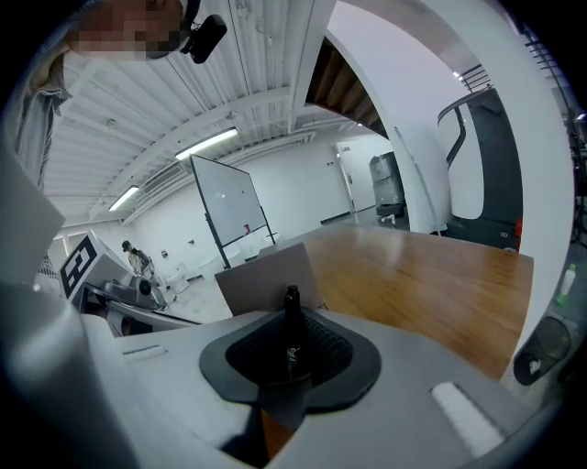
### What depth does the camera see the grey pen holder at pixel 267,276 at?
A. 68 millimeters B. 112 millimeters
B.

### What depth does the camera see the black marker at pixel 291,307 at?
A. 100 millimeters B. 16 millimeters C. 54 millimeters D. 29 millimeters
A.

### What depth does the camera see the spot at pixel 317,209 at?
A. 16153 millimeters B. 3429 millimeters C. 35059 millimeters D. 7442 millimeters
B.

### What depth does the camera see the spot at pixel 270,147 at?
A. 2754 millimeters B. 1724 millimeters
A.

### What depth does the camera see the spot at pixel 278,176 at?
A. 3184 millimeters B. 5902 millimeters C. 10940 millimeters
A.

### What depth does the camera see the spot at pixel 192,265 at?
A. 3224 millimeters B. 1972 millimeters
A.

